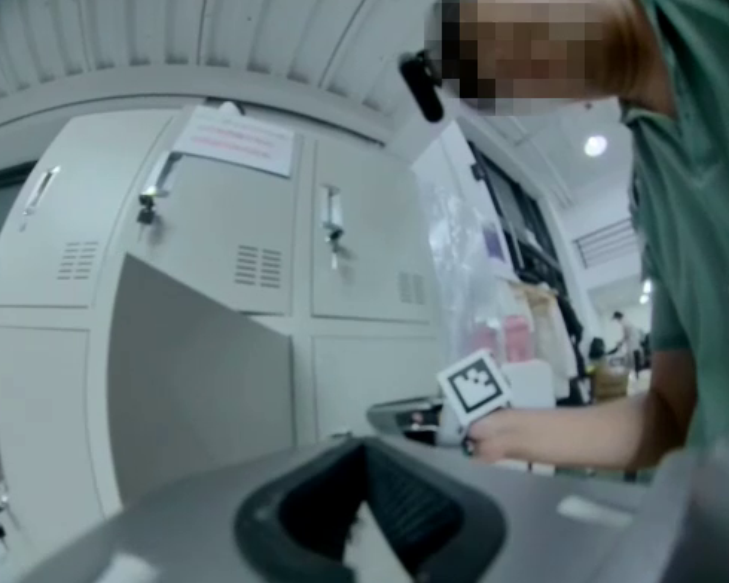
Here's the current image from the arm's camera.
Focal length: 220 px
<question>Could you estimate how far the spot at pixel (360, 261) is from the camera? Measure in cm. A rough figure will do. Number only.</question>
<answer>41</answer>
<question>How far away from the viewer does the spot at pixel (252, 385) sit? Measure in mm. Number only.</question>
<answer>170</answer>
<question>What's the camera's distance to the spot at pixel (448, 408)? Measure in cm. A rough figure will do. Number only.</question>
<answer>23</answer>
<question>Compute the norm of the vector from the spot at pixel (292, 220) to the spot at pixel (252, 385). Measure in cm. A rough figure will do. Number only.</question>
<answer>28</answer>
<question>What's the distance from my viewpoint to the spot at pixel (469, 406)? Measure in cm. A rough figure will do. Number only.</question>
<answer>21</answer>
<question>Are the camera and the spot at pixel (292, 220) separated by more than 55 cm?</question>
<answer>nope</answer>
